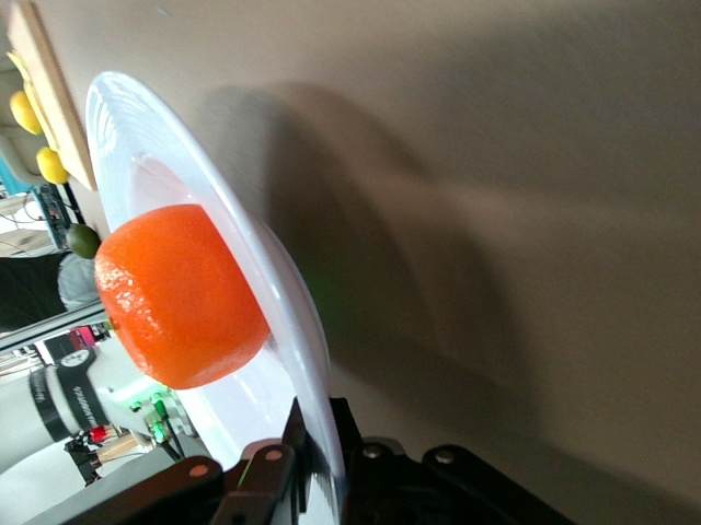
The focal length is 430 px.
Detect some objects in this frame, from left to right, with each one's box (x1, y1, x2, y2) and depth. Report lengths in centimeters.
1. wooden cutting board: [8, 1, 96, 190]; 54.6 cm
2. yellow lemon: [10, 91, 43, 135]; 80.3 cm
3. yellow lemon: [36, 147, 69, 185]; 88.7 cm
4. green avocado: [67, 224, 101, 259]; 100.7 cm
5. orange fruit: [95, 205, 269, 389]; 14.3 cm

